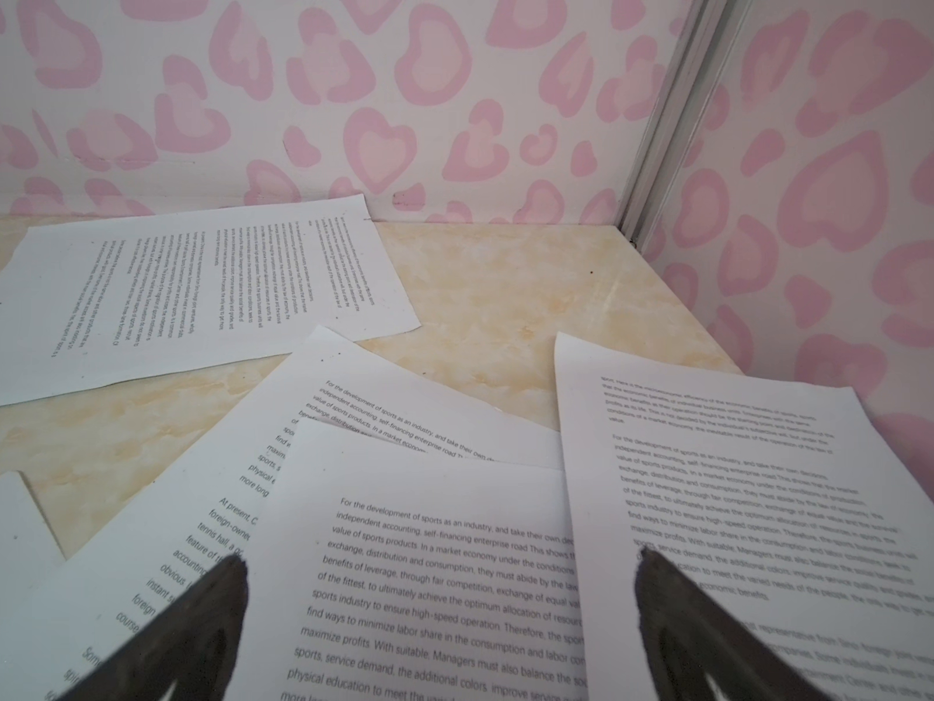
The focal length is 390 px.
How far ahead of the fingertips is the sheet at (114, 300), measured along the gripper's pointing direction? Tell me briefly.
218 mm in the pointing direction.
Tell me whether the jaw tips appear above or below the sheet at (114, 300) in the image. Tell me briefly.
The jaw tips appear below the sheet at (114, 300) in the image.
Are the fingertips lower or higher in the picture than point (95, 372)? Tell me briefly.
In the picture, the fingertips appear lower than point (95, 372).
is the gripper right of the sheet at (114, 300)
yep
